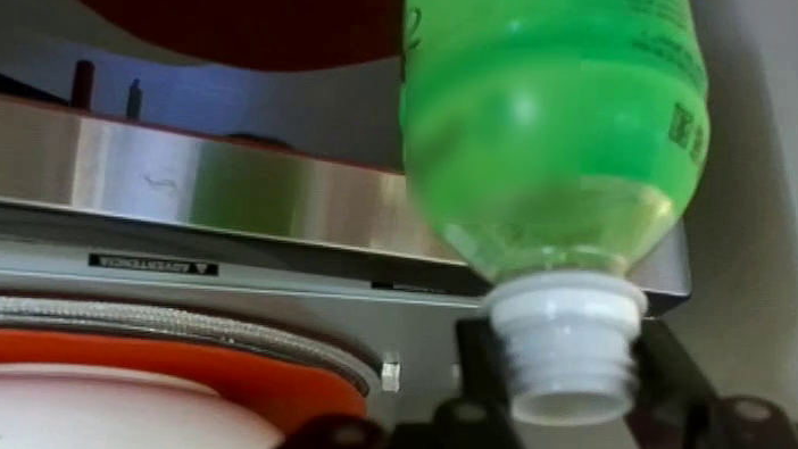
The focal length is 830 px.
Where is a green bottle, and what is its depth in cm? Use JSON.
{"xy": [557, 76], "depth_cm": 15.3}
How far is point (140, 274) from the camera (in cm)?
36.2
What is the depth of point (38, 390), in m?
0.409
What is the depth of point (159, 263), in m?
0.363
